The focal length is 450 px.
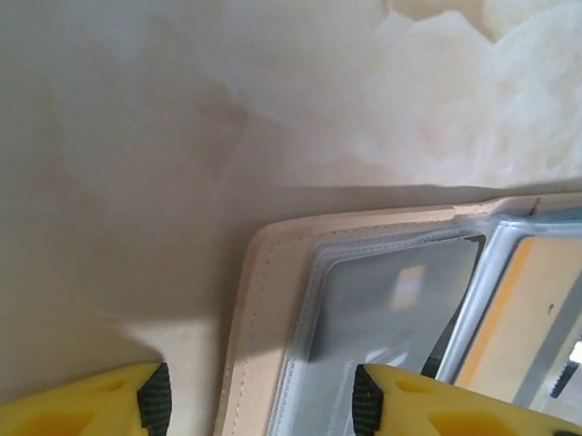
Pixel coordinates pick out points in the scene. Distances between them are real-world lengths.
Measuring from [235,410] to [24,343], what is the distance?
0.05 meters

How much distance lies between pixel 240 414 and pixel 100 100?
0.250 ft

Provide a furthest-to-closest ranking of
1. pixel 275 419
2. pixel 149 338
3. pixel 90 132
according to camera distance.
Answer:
1. pixel 275 419
2. pixel 149 338
3. pixel 90 132

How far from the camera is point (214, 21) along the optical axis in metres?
0.07

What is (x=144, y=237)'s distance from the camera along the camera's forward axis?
0.08 meters

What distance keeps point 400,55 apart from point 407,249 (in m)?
0.04

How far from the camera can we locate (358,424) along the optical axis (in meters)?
0.09

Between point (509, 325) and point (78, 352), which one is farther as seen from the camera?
point (509, 325)

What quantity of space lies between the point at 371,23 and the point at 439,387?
66 millimetres

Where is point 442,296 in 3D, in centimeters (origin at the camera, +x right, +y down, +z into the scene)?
(3.9, 2.0, 11.9)

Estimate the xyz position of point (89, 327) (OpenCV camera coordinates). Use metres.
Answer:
(-0.036, 0.019, 0.077)

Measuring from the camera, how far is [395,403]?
7.2cm

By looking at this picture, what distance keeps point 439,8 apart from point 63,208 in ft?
0.26

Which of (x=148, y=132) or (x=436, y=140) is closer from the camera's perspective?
(x=148, y=132)

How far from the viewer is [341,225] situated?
0.10 metres

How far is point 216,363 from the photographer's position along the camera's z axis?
98 millimetres

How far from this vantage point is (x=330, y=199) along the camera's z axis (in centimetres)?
9.7

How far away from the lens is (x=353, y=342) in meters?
0.11

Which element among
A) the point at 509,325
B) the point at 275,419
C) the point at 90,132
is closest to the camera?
the point at 90,132

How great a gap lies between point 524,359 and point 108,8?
16.3 centimetres

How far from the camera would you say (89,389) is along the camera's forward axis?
0.07 metres

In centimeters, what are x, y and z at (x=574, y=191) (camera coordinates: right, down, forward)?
(9.6, -0.9, 15.8)

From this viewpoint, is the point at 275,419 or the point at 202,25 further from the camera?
the point at 275,419
